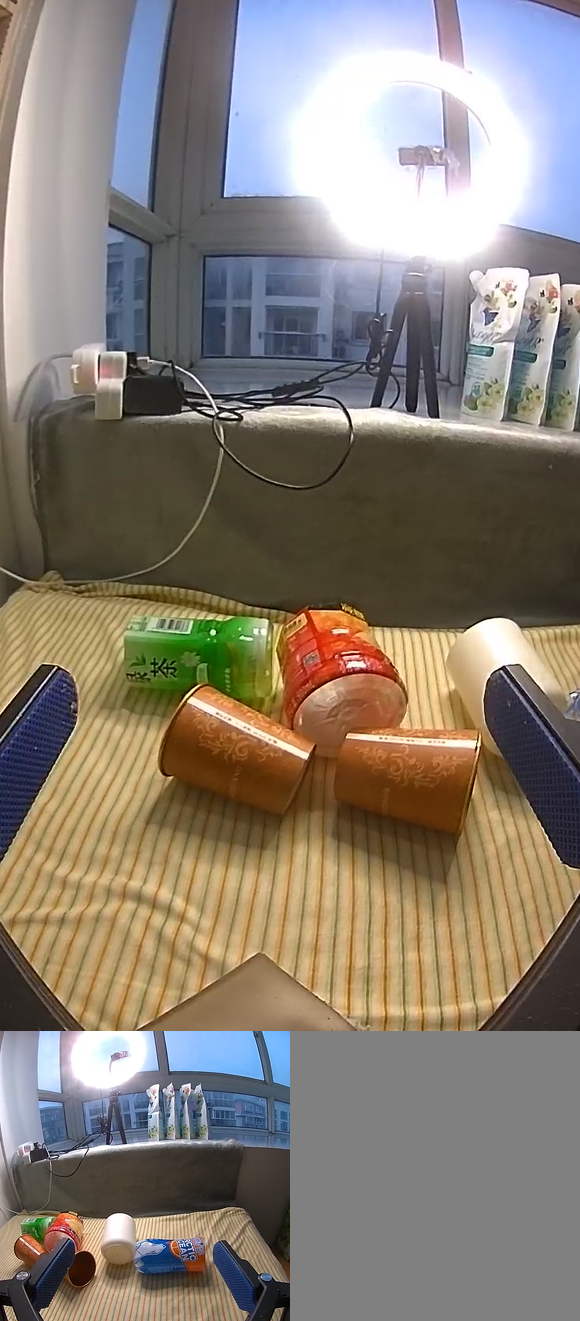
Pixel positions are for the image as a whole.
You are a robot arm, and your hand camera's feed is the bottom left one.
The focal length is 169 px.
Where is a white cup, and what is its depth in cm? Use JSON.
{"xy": [118, 1239], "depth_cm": 29.1}
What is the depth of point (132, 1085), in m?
0.998
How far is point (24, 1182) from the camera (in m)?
0.527
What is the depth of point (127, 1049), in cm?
49.0
